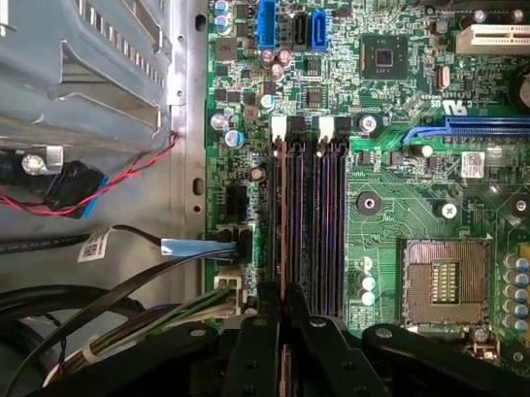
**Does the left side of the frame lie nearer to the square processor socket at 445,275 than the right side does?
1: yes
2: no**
2: no

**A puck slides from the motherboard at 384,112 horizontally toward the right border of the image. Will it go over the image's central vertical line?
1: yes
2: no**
2: no

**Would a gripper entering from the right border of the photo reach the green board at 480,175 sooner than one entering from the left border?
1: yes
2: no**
1: yes

